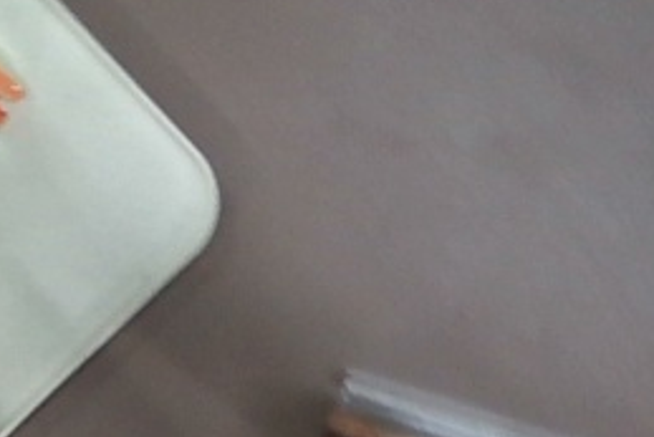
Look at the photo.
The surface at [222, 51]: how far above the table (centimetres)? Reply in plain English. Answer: It's 0.0 cm up.
